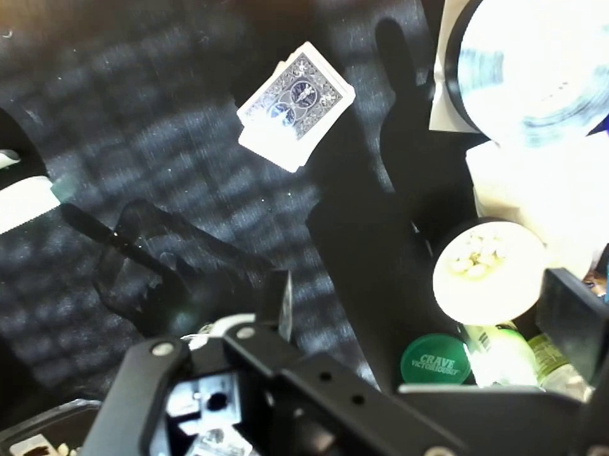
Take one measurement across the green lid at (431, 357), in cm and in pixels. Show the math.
Actual size: about 8.2 cm
Edge pixels: (401, 357), (468, 359)
Apparent size = sqrt((468 - 401)^2 + (359 - 357)^2) = 67 px
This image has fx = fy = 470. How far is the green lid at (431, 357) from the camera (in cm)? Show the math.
Distance from the camera = focal length * actual size / apparent size = 470 * 8.2 / 67 = 57.5 cm
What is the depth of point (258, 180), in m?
0.477
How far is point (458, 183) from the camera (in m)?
0.486
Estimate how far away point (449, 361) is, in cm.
56.8
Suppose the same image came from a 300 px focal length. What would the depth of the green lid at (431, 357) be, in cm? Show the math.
Distance from the camera = focal length * actual size / apparent size = 300 * 8.2 / 67 = 36.7 cm
